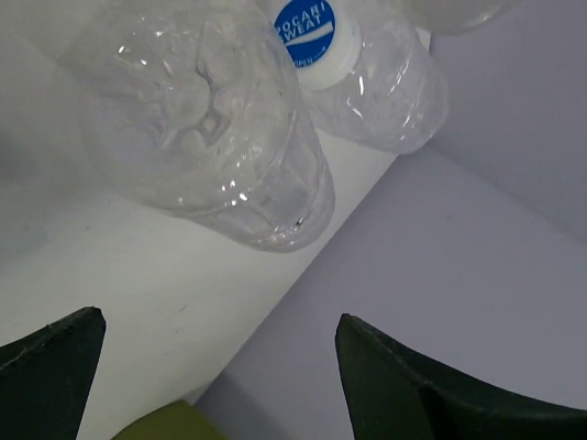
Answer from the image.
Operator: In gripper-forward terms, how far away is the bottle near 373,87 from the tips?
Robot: 10.4 cm.
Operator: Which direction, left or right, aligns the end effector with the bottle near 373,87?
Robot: Right.
